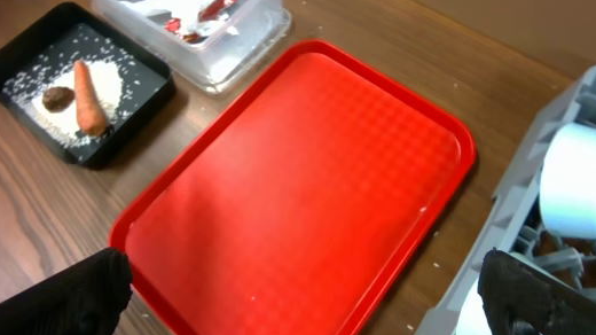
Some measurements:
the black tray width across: 7 in
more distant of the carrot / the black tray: the black tray
